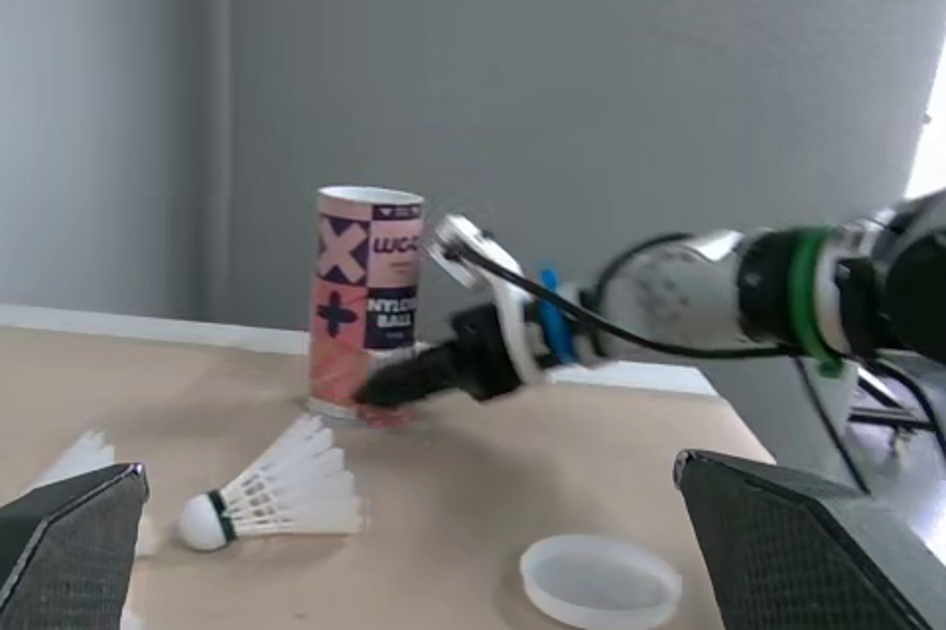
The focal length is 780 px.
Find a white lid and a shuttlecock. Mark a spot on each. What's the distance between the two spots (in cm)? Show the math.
White lid: at (596, 583), depth: about 33.3 cm
Shuttlecock: at (294, 491), depth: about 36.0 cm
Gap across the image: about 13.7 cm
Depth gap = 36.0 - 33.3 = 2.7 cm
Total distance = sqrt(gap across the image^2 + depth gap^2) = sqrt(13.7^2 + 2.7^2) = 14.0 cm
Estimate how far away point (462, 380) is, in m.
0.470
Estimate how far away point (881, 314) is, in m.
0.325
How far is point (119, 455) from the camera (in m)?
0.440
